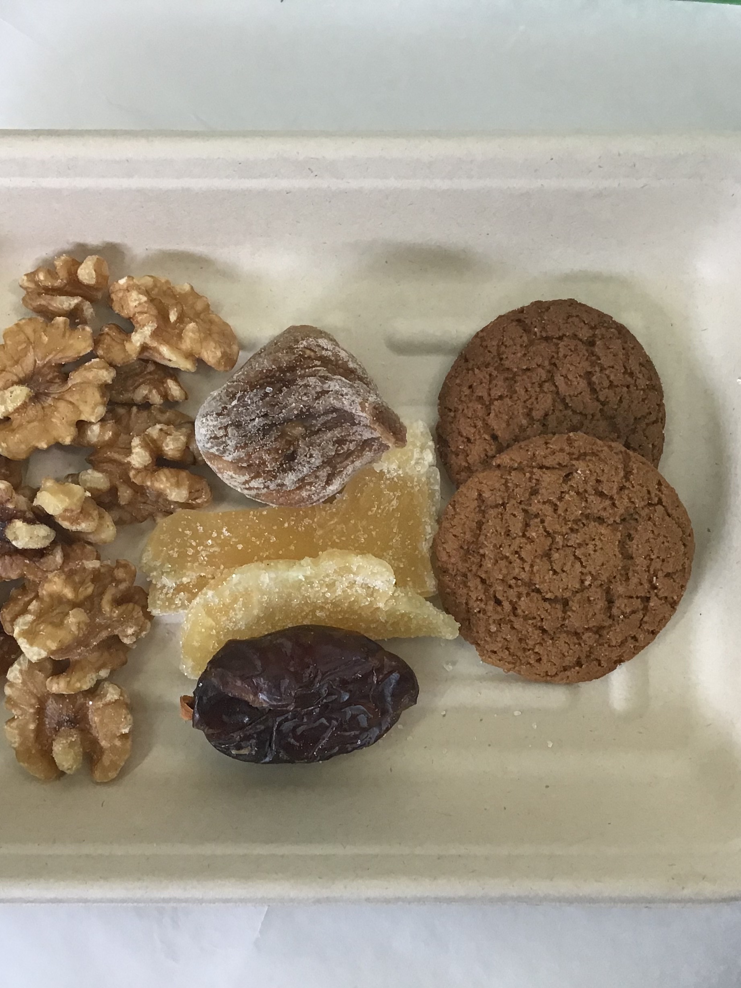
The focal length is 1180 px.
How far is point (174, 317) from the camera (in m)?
0.237
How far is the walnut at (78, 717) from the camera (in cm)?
24.9
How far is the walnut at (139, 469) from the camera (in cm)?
24.9
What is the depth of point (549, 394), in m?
0.248
